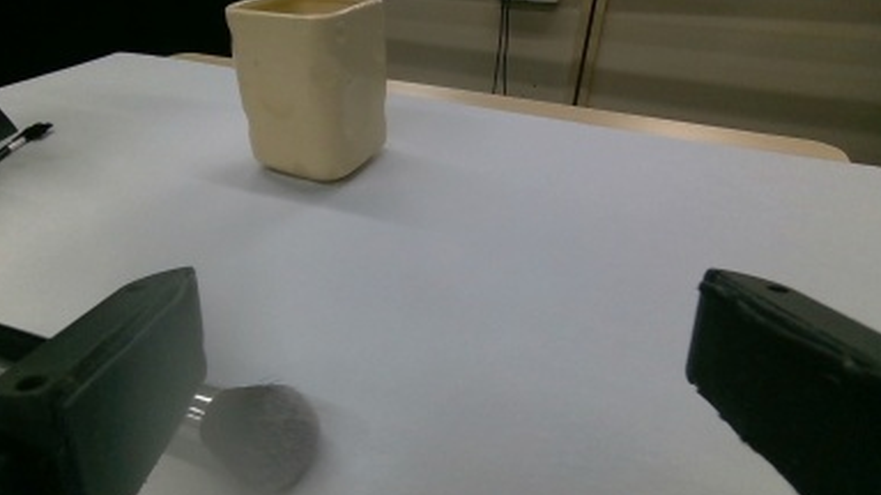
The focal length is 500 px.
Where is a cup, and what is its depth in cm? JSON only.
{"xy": [307, 33], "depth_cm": 28.2}
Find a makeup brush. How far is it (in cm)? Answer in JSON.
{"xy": [256, 420], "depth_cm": 15.9}
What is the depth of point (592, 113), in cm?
50.5
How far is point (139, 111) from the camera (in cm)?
46.9
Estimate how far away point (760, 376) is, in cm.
7.7
